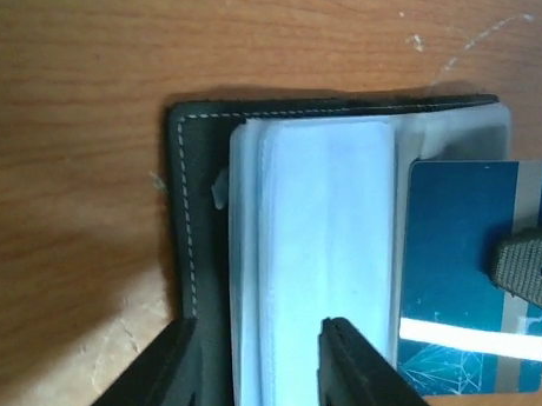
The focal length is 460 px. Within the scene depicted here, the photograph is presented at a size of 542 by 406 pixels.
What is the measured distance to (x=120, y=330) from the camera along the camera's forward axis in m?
0.106

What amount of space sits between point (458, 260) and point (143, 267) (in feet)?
0.353

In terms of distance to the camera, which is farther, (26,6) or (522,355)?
(522,355)

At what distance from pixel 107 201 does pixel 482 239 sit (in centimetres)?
12.3

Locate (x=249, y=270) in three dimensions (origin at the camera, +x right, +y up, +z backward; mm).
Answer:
(-5, -16, -112)

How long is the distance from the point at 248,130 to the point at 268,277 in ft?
0.119

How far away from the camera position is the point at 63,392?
99 millimetres

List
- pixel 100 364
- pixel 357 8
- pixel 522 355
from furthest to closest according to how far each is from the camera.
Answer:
1. pixel 522 355
2. pixel 357 8
3. pixel 100 364

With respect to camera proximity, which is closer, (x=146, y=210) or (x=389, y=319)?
(x=146, y=210)

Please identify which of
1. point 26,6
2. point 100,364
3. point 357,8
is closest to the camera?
point 26,6

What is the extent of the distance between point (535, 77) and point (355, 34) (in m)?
0.135

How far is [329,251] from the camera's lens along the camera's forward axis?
129 mm

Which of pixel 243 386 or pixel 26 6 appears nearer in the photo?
pixel 26 6

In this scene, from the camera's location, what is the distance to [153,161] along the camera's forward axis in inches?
4.11

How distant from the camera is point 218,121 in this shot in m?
0.109

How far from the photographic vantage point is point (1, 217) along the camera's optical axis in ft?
0.282

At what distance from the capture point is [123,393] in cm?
6.4

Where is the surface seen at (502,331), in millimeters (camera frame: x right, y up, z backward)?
(80, -45, -165)

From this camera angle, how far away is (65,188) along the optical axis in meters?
0.093

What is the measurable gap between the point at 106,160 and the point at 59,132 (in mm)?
11

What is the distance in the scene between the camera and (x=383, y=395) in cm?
6.4

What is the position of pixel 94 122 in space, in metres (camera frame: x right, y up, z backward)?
(-0.037, 0.017, -0.094)
